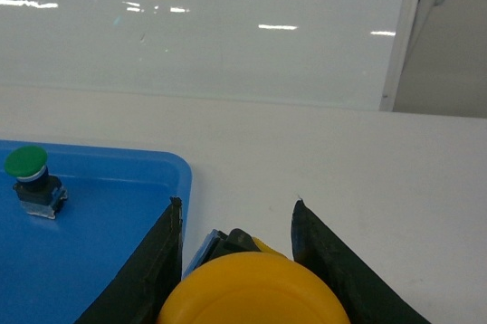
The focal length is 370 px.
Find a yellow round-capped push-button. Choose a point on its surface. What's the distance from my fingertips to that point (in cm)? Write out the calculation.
Where the fingertips would meet: at (237, 219), depth ≈ 10.1 cm
Yellow round-capped push-button: at (243, 297), depth ≈ 6.5 cm
Ahead = object depth − fingertip depth = 6.5 − 10.1 = -3.6 cm
Right of the fingertips ≈ -0.2 cm
Down from the fingertips ≈ 0.6 cm
Straight-line distance = √(ahead² + right² + down²) = √((-3.6)² + (-0.2)² + 0.6²) = 3.7 cm
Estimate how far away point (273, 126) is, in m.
0.495
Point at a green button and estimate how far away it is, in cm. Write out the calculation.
Position in the image: (27, 159)
Edges: (5, 161), (45, 161)
Apparent size = 45 − 5 = 40 px
True size ≈ 3.8 cm
Depth = focal length × true size / apparent size = 370 × 3.8 / 40 = 35.1 cm
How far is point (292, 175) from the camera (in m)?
0.432
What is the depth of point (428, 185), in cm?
42.6
